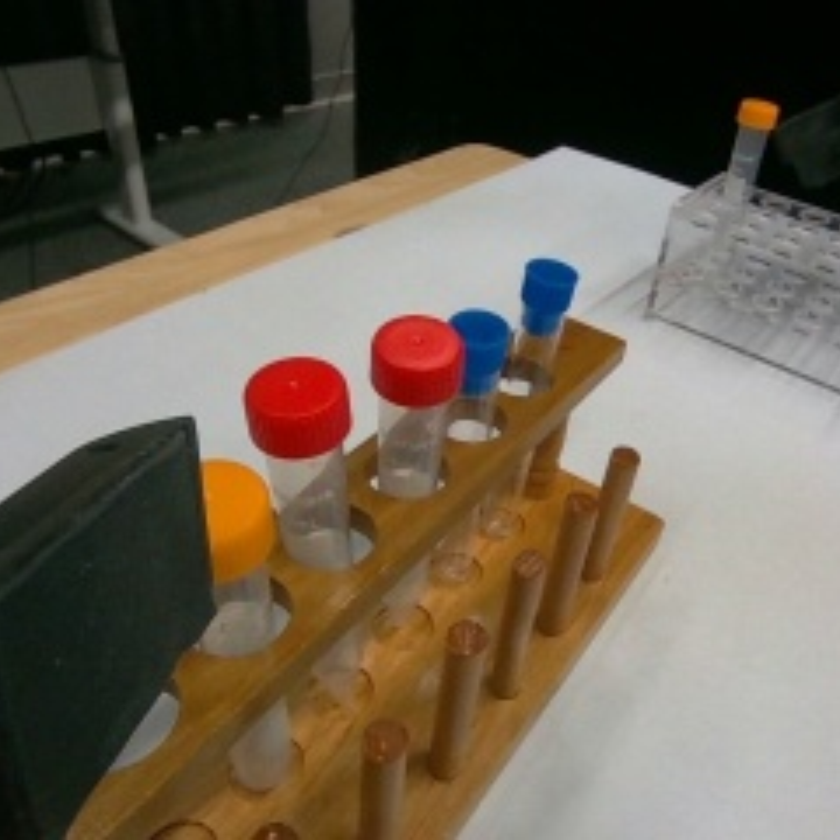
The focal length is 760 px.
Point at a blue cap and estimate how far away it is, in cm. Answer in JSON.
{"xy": [481, 327], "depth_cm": 19.9}
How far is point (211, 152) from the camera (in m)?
2.27
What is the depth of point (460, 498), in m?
0.20
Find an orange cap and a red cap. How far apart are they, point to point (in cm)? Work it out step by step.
Orange cap: pixel (236, 491), depth ≈ 14.3 cm
Red cap: pixel (295, 400), depth ≈ 14.8 cm
Difference in the image plane ≈ 2.0 cm
Depth difference = 14.8 - 14.3 = 0.5 cm
Straight-line distance = √(difference in the image plane² + depth difference²) = √(2.0² + 0.5²) = 2.1 cm
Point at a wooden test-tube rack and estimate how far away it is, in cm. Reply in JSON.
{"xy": [173, 796], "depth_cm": 14.0}
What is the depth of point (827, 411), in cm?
40.4
